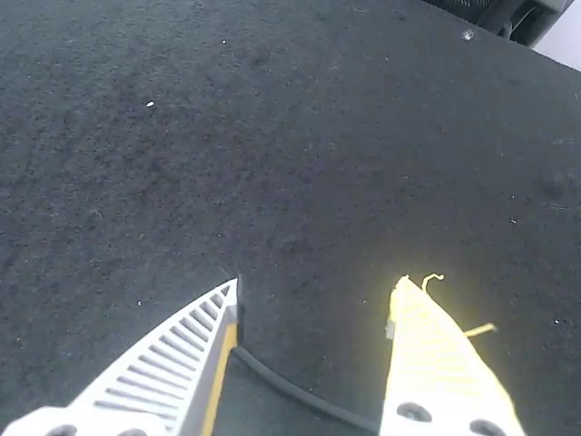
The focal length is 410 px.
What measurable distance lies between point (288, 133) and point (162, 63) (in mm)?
95

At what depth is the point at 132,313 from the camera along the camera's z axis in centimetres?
19.2

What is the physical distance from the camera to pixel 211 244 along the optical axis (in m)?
0.216

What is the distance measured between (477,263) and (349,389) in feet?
0.367

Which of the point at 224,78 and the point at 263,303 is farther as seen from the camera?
the point at 224,78

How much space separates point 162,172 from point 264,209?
6.1 cm

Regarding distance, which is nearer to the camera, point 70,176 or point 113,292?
point 113,292

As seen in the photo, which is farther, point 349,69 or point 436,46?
point 436,46

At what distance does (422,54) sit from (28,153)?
0.946 feet

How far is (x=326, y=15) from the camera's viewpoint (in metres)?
0.331

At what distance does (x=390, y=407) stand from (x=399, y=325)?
3.2 cm

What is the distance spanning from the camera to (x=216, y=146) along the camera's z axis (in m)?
0.247

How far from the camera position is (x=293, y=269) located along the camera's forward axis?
0.720ft

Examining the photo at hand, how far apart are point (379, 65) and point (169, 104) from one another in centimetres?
16.2

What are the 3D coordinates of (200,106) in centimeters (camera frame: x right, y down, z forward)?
(-5.0, -6.6, 25.9)

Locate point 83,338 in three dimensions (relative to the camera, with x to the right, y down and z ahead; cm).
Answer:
(-8.7, 5.5, 18.3)

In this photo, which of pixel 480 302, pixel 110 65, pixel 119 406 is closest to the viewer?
pixel 119 406

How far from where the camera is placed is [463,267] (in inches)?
9.58

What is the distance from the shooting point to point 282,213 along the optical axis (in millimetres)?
234

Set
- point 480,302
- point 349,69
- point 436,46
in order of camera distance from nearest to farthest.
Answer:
point 480,302 < point 349,69 < point 436,46

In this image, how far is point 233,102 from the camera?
0.874ft

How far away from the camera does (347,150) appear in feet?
0.876

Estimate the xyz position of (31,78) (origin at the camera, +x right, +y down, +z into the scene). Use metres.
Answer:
(-0.147, -0.079, 0.244)
